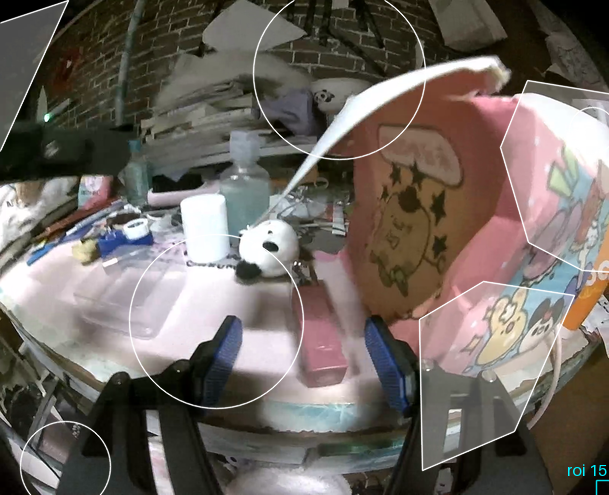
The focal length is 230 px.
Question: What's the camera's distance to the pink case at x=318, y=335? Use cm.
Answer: 11.0

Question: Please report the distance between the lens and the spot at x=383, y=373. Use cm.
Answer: 8.6

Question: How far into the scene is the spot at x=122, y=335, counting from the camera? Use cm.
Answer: 11.0

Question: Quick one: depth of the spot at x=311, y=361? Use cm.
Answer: 9.6

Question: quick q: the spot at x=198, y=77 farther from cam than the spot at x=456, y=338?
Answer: yes

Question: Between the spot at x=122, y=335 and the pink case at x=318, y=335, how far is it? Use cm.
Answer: 12.5

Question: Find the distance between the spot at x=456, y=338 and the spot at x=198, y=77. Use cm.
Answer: 59.4

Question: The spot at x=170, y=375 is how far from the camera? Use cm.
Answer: 6.5

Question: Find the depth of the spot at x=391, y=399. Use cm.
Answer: 7.2

